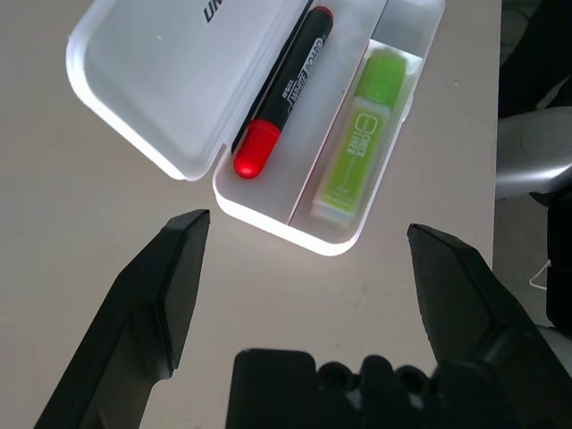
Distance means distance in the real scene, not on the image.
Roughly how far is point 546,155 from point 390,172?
10.07 inches

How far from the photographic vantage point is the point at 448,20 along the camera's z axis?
248mm

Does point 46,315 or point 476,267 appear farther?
point 46,315

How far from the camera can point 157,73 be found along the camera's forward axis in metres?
0.15

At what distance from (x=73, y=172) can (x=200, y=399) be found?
14.7 cm

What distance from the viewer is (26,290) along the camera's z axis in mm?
186

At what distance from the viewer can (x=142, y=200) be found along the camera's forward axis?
0.665 feet

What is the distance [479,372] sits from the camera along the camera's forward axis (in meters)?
0.06

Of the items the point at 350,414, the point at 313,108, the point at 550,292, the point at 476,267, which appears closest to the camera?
the point at 350,414

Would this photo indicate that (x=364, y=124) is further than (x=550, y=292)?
No

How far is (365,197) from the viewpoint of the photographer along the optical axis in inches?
7.67

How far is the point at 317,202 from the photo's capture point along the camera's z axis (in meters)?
0.19

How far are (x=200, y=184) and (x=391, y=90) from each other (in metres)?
0.13

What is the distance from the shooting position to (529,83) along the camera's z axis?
2.874 ft

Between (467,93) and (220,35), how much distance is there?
16.0 centimetres

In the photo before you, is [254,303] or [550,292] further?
[550,292]

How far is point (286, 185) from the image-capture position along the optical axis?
202 mm

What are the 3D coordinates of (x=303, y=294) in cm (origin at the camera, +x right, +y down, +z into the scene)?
(1.0, 4.2, 18.9)

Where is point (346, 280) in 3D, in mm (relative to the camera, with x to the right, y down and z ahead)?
(33, 35, 191)

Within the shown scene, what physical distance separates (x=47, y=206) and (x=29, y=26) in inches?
5.28

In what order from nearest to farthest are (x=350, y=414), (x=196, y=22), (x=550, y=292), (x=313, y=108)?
1. (x=350, y=414)
2. (x=196, y=22)
3. (x=313, y=108)
4. (x=550, y=292)

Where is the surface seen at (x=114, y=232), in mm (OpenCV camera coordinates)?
(-94, 10, 197)
